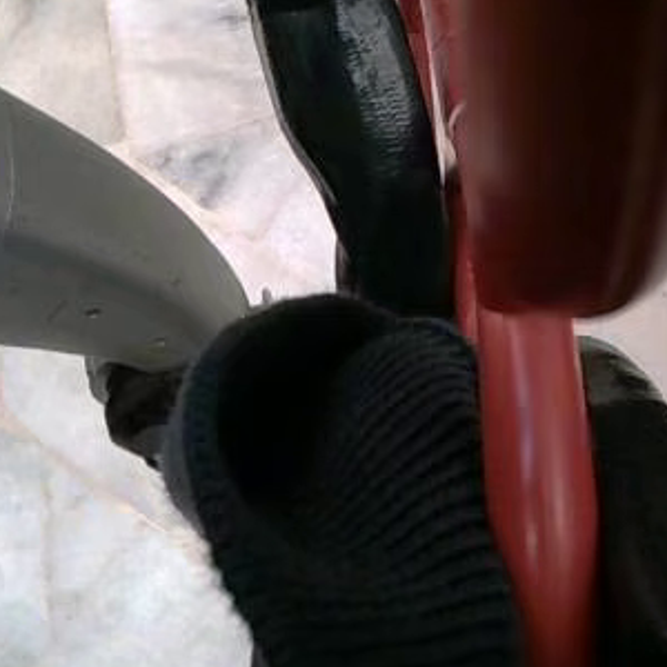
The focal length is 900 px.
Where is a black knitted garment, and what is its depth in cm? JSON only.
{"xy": [325, 432], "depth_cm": 6.7}
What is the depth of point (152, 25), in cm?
110.9
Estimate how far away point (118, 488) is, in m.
0.856
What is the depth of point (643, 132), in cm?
7.4
